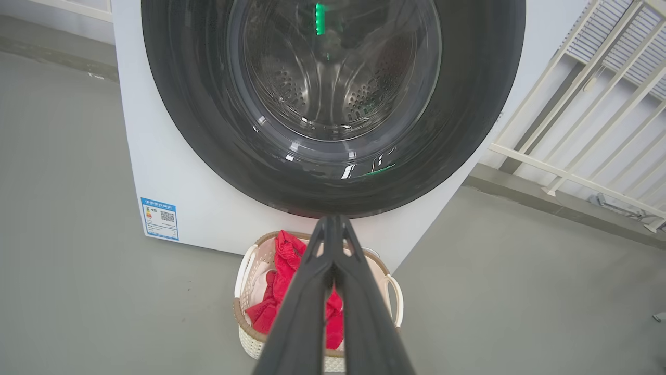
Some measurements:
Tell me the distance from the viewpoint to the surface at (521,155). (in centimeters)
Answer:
Approx. 142.0 cm.
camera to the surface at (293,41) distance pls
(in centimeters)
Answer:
Approx. 36.5 cm.
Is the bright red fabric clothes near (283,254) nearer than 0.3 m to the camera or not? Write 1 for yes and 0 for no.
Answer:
0
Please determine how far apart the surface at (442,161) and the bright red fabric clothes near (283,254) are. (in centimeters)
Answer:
Approx. 33.9 cm.
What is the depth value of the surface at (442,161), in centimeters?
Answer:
Approx. 41.1 cm.
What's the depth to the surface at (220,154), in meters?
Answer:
Approx. 0.415 m.
